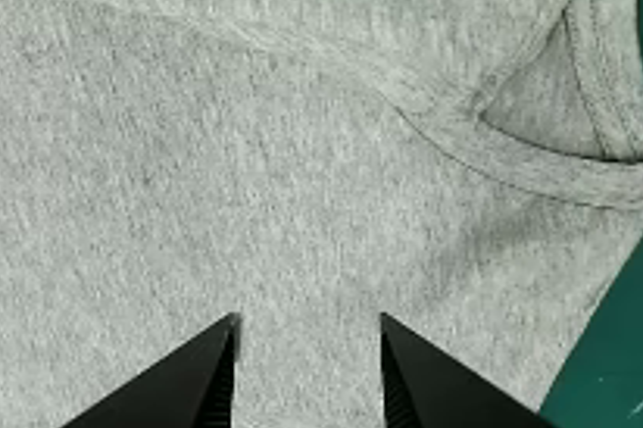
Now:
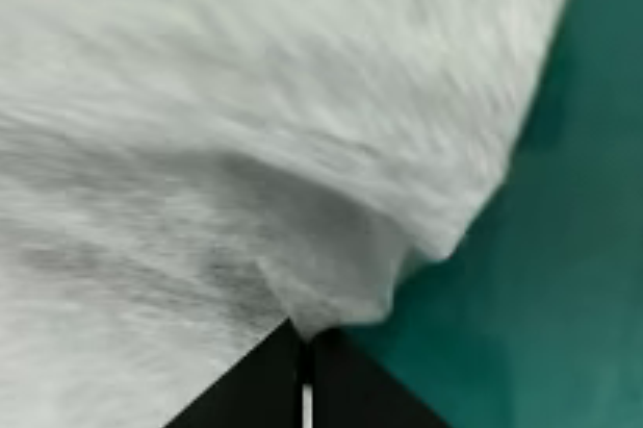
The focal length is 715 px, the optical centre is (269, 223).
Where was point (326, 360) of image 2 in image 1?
on the gripper
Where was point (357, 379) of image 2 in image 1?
on the gripper
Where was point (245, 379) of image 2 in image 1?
on the gripper
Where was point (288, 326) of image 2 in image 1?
on the gripper
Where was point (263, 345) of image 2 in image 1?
on the gripper
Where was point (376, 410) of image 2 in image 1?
on the gripper
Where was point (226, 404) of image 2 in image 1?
on the gripper
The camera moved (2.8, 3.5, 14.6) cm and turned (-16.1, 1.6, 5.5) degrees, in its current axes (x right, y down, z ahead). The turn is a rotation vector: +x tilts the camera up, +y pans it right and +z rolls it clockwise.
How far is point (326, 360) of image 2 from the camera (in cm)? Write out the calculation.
In image 1: it moves with the camera, so can't triangulate
Depth ≈ 13.8 cm
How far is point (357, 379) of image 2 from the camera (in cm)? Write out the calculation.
In image 1: it moves with the camera, so can't triangulate
Depth ≈ 12.8 cm
